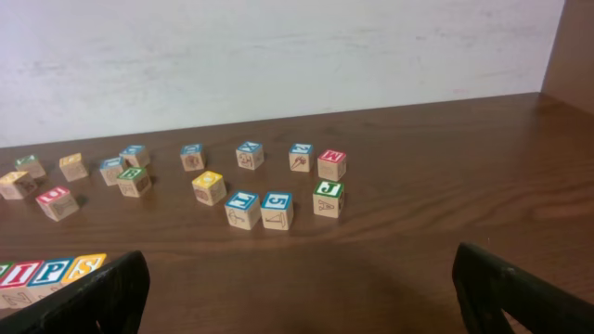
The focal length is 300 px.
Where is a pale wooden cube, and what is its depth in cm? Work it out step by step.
Location: (209, 186)
Edges: (195, 195), (224, 180)
Size in pixels = √((224 − 195)² + (195 − 180)²) = 33 px
Real size ≈ 4.2 cm
Distance from the camera = focal length × real size / size in pixels = 300 × 4.2 / 33 = 38.2 cm
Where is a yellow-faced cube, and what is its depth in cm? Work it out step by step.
Location: (17, 182)
Edges: (18, 172), (18, 199)
Size in pixels = 199 − 172 = 27 px
Real size ≈ 4.0 cm
Distance from the camera = focal length × real size / size in pixels = 300 × 4.0 / 27 = 44.4 cm
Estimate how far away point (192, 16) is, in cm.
51.7
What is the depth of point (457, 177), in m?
0.400
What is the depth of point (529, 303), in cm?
6.5
